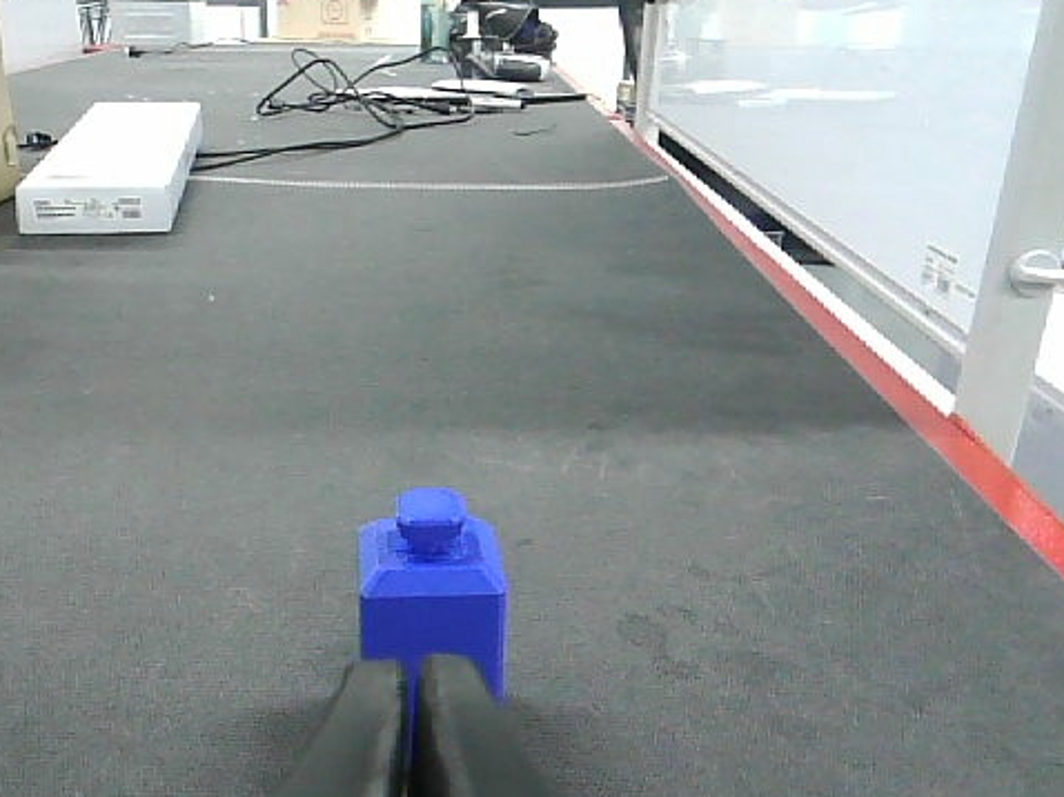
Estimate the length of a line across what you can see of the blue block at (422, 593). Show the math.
Physical size ≈ 4.6 cm
Edges: (359, 593), (508, 593)
Apparent size = 508 − 359 = 149 px
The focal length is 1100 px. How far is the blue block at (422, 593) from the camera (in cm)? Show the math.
Depth = focal length × physical size / apparent size = 1100 × 4.6 / 149 = 34.0 cm
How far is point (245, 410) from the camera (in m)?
0.65
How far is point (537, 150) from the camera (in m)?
1.51
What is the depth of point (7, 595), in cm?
46.3
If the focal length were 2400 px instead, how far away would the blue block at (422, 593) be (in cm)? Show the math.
Depth = focal length × physical size / apparent size = 2400 × 4.6 / 149 = 74.1 cm
